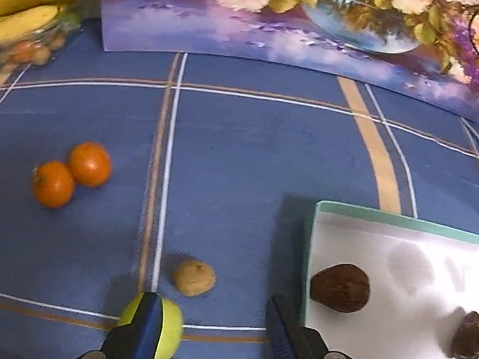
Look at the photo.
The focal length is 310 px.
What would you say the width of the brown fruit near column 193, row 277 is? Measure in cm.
2.7 centimetres
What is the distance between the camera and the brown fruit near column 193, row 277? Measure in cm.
19.3 centimetres
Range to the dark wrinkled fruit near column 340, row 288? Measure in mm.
190 millimetres
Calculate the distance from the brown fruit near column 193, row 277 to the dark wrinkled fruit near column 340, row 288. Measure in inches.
3.9 inches
